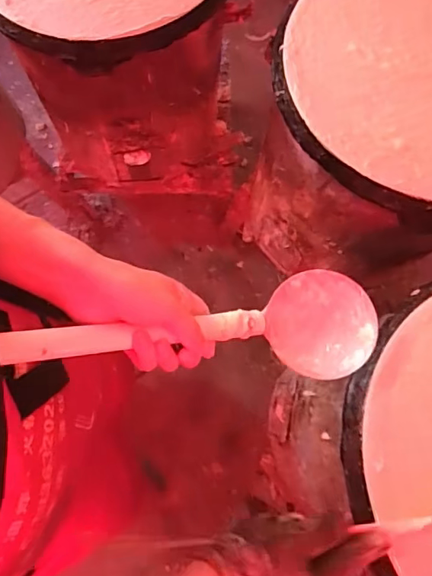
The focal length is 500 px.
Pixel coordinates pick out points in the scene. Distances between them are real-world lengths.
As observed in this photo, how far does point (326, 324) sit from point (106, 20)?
18.14 inches

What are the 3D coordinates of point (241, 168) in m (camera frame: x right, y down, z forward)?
(0.067, -0.366, 1.424)

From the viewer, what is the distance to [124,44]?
1.949 ft

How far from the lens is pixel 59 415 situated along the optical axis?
458mm

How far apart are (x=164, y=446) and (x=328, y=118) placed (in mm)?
966

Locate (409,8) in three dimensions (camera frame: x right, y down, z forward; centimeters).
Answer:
(24.8, -36.8, 61.7)

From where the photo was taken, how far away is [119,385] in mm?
672

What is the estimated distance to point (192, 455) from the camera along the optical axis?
1.29 m

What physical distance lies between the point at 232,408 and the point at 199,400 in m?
0.09

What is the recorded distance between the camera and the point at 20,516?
39.9 centimetres

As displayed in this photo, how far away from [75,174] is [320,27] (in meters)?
0.66

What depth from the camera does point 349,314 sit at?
0.47 meters

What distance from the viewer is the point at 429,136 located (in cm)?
57.7

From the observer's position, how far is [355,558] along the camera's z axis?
0.46 metres

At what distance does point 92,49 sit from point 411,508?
0.61 meters

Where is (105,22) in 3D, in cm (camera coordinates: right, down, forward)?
(-14.5, -34.7, 58.6)

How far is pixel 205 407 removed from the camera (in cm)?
134.5
